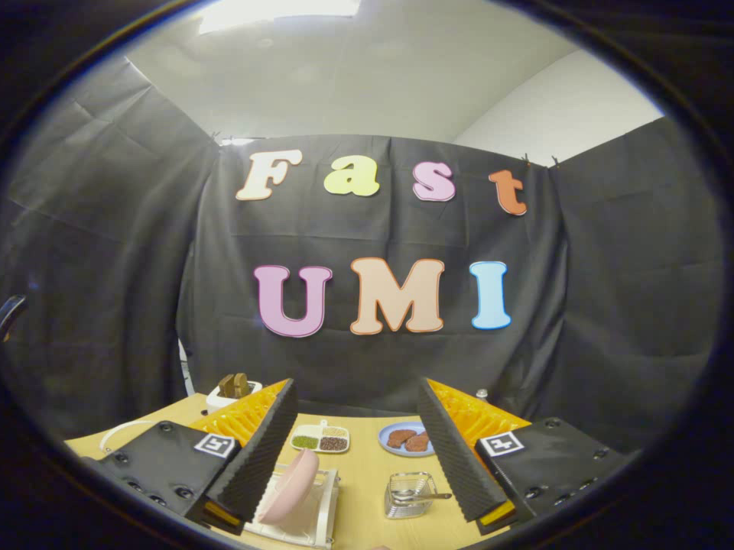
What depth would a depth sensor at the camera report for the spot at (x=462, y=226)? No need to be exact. 103 cm.
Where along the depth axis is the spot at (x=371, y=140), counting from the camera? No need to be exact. 114 cm.
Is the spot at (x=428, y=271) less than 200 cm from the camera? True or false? True.
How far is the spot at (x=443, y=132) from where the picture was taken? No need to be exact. 240 cm.
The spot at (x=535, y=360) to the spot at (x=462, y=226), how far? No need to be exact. 77 cm.
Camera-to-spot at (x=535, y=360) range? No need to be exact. 86 cm.
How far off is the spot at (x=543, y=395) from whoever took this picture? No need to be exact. 83 cm.
